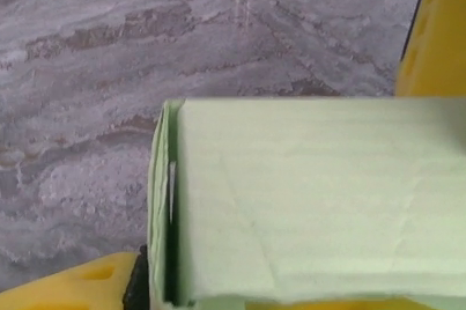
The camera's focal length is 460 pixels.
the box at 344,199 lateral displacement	Right: 0.023 m.
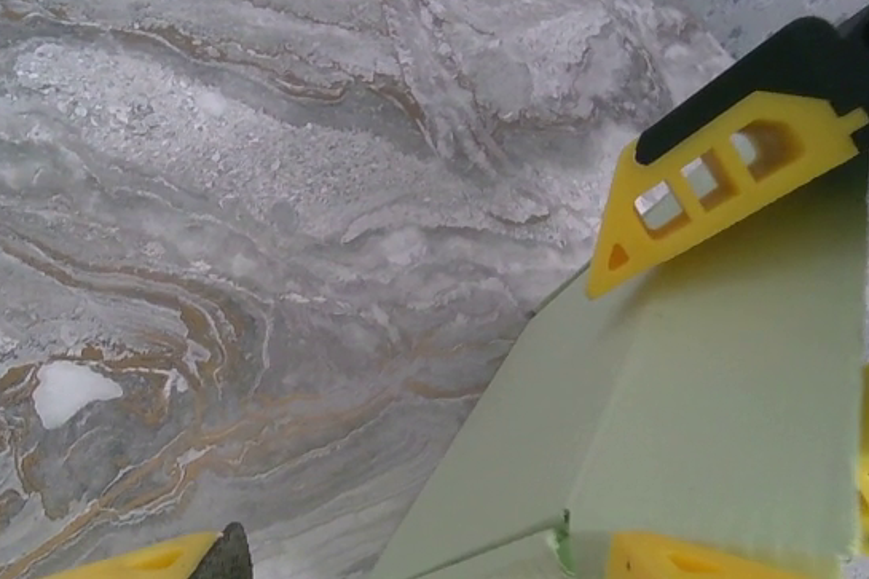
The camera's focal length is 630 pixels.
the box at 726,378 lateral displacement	Right: 0.054 m.
